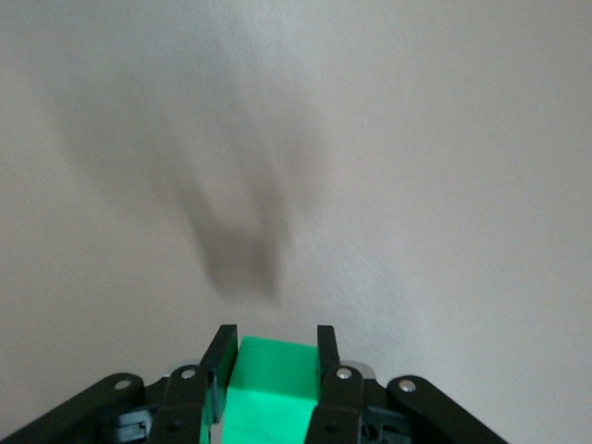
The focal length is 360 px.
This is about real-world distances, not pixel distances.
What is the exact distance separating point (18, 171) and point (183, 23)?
11.1 centimetres

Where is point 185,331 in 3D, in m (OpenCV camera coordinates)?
(-0.063, 0.059, 0.201)

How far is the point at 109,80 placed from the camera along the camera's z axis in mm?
169

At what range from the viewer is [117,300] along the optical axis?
0.195m

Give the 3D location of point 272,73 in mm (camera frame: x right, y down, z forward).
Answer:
(-12, -72, 170)

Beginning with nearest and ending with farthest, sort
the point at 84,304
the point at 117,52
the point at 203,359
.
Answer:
the point at 203,359 → the point at 117,52 → the point at 84,304

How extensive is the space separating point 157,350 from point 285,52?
17.3cm

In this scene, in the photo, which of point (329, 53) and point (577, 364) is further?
point (577, 364)

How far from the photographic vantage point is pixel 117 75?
0.551ft

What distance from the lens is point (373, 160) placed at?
18.0 cm

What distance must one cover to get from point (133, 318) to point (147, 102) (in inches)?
4.56

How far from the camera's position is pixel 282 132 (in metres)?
0.177

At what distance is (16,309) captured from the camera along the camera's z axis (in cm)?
19.5

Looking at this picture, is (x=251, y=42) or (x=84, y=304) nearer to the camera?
(x=251, y=42)

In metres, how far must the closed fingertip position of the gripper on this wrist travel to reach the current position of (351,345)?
0.058

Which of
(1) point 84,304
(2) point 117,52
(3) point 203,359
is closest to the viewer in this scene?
(3) point 203,359

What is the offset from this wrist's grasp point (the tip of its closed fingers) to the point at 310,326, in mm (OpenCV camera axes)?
(17, -6, 38)

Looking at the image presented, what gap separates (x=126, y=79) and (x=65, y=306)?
0.126 metres

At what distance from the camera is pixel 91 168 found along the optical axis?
0.179 meters

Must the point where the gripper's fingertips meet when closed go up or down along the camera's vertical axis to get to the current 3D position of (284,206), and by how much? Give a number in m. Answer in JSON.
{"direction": "up", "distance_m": 0.072}

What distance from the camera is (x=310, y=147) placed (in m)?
0.179

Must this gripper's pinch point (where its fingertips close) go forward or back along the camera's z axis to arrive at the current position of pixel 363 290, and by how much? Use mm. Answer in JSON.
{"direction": "forward", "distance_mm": 32}

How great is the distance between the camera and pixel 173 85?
170 millimetres

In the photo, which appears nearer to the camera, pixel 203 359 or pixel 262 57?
pixel 203 359

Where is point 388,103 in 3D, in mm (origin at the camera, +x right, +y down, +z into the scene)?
(44, -60, 174)

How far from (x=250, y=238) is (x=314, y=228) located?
0.034 metres

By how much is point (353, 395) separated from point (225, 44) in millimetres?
157
